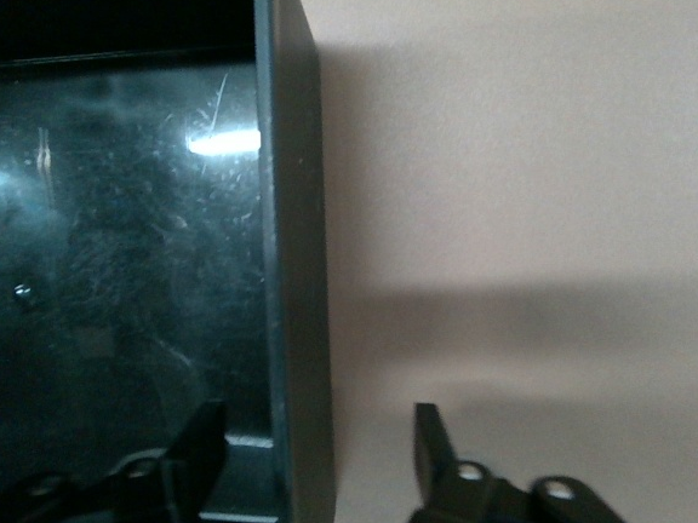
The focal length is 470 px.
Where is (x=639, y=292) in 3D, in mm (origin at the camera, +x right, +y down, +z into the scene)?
(120, 13, 191)

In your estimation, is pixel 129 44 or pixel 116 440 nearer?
pixel 129 44

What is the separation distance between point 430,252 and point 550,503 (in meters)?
0.12

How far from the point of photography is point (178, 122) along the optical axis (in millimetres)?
212

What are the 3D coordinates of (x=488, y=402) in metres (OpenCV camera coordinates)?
(0.061, 0.061, 0.203)

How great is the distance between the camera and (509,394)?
0.20m

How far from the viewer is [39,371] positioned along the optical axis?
0.758ft

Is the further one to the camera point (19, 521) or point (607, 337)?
point (607, 337)

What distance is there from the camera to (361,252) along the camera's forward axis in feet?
0.68

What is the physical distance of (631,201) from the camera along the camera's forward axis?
0.19 meters

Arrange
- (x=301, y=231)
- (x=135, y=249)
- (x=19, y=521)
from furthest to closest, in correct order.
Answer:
(x=135, y=249)
(x=301, y=231)
(x=19, y=521)

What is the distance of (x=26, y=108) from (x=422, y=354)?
0.22 m

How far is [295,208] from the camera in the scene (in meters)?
0.12

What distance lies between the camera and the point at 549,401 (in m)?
0.20

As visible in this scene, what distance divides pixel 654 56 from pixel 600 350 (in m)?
0.12

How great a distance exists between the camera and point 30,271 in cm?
22.8

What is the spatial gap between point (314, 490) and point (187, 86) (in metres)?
0.17

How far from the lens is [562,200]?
19.3cm

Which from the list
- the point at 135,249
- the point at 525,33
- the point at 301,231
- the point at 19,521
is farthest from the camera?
the point at 135,249

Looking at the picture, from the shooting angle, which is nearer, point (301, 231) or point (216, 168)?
point (301, 231)

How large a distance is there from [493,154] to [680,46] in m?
0.08

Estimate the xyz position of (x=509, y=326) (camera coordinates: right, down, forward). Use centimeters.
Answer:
(6.8, 2.8, 19.9)

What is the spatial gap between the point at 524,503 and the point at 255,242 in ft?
0.48
